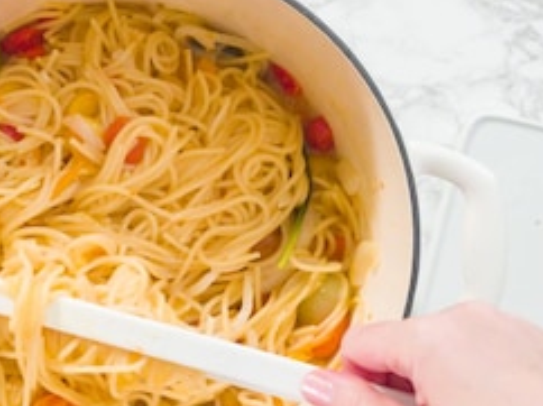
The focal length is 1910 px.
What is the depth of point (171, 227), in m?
0.967
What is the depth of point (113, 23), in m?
0.956
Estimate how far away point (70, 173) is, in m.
0.959
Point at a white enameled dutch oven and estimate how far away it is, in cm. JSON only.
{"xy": [353, 135], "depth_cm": 93.7}
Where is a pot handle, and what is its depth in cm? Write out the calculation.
Position in the image: (474, 216)
Edge pixels: (443, 146), (499, 299)
Span in the image = sqrt((499 - 443)**2 + (299 - 146)**2) = 163 px
Physical span ~ 7.3 cm
Depth = focal length * physical span / span in the image = 1910 * 7.3 / 163 = 85.5 cm
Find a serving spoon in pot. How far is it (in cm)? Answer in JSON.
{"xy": [149, 339], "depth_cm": 88.0}
